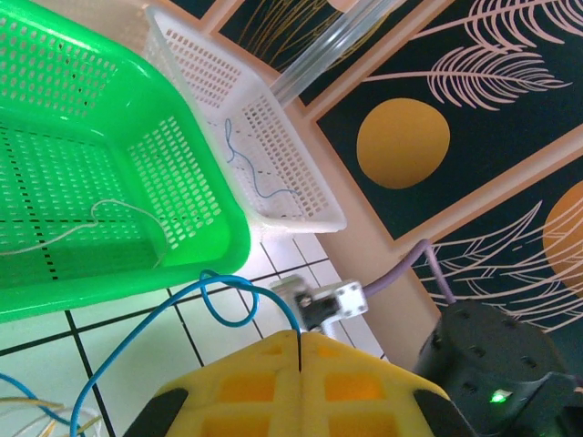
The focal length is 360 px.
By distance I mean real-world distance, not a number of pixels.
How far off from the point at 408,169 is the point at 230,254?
490 mm

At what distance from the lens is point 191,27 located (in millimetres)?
565

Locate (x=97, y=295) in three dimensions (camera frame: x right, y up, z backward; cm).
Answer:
(-10.6, -4.2, -19.8)

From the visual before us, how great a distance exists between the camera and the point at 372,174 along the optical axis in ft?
2.406

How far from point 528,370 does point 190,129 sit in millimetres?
353

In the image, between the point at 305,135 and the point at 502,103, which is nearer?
the point at 502,103

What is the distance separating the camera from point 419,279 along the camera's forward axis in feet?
2.253

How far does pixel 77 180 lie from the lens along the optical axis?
348 mm

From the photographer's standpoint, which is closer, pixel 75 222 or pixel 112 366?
pixel 112 366

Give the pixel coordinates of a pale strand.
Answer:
(115, 201)

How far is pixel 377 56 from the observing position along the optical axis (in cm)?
72.2

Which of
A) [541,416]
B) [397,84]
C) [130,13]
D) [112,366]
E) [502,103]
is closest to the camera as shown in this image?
[541,416]

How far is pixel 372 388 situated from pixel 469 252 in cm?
65.5

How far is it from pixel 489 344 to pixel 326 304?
9.1cm

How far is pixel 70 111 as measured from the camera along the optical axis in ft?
1.215

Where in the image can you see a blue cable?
[219,278]

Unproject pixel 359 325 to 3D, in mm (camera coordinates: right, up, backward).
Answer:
(124, -186, -639)

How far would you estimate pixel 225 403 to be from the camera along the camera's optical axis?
6.1 cm

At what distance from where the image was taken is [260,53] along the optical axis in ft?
2.278
